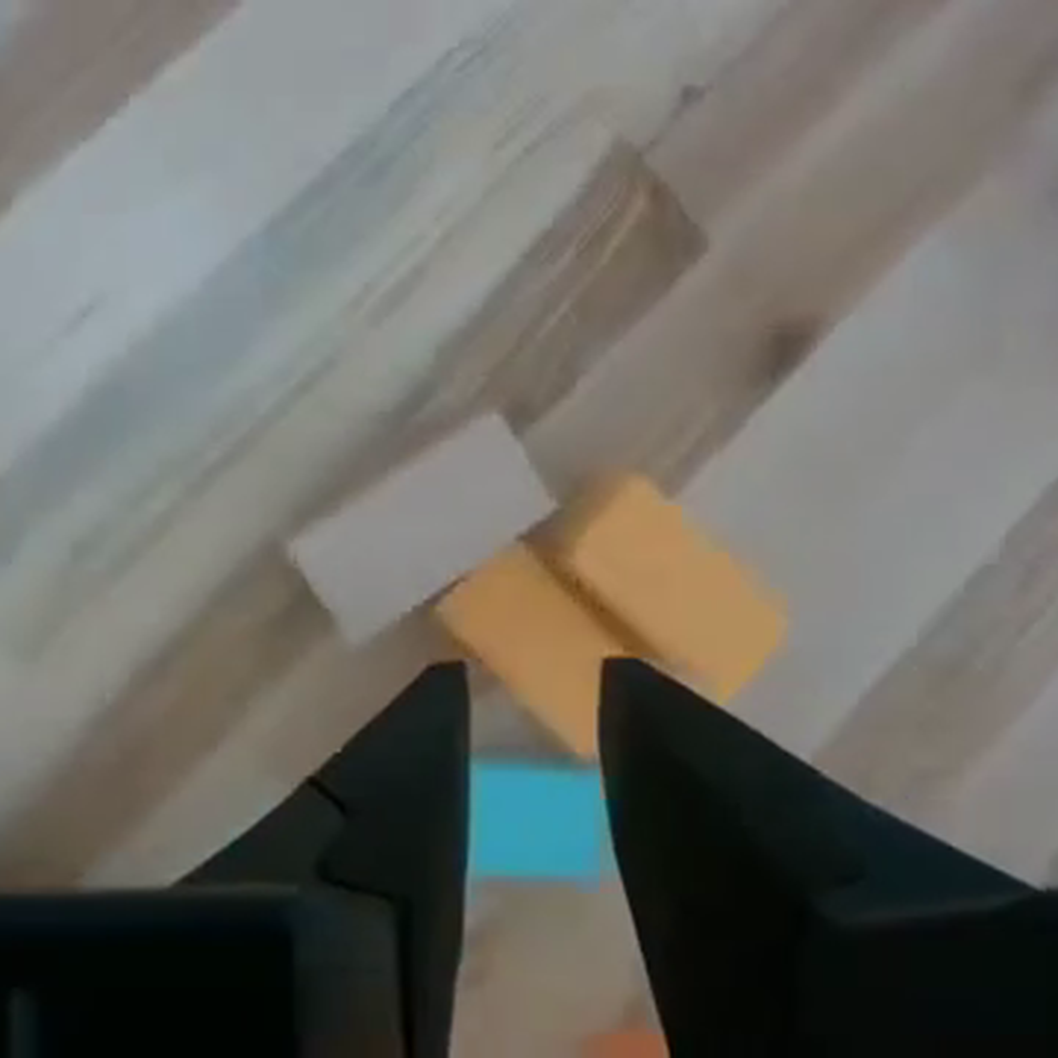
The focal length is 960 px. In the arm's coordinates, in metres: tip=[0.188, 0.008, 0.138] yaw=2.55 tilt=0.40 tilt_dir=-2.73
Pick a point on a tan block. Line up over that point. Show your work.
Tan block: pixel (415, 521)
Spot straight below the gripper: (374, 609)
Gap right in the image ≈ 0.010 m
Gap up in the image ≈ 0.023 m
Image right, in the arm's axes = (cos(yaw), sin(yaw)) = (cos(2.55), sin(2.55)) = (-0.830, 0.558)
Image up, in the arm's axes = (-sin(yaw), cos(yaw)) = (-0.558, -0.830)
Move = gap right * image right + gap up * image up = 0.010 * (-0.830, 0.558) + 0.023 * (-0.558, -0.830) = (-0.021, -0.014) m
Goal = tip + move = (0.188, 0.008) + (-0.021, -0.014) = (0.167, -0.006) m
Length of the move = sqrt((-0.021)^2 + (-0.014)^2) = 0.025 m
Lined up before moving (within 0.02 m)? 0.025 >= 0.02, so no
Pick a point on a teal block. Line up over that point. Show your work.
Teal block: pixel (530, 818)
Spot straight below the gripper: (374, 609)
Gap right in the image ≈ 0.045 m
Gap up in the image ≈ -0.059 m
Image right, in the arm's axes = (cos(yaw), sin(yaw)) = (cos(2.55), sin(2.55)) = (-0.830, 0.558)
Image up, in the arm's axes = (-sin(yaw), cos(yaw)) = (-0.558, -0.830)
Move = gap right * image right + gap up * image up = 0.045 * (-0.830, 0.558) + (-0.059) * (-0.558, -0.830) = (-0.004, 0.074) m
Goal = tip + move = (0.188, 0.008) + (-0.004, 0.074) = (0.184, 0.082) m
Length of the move = sqrt((-0.004)^2 + 0.074^2) = 0.074 m
Lined up before moving (within 0.02 m)? 0.074 >= 0.02, so no
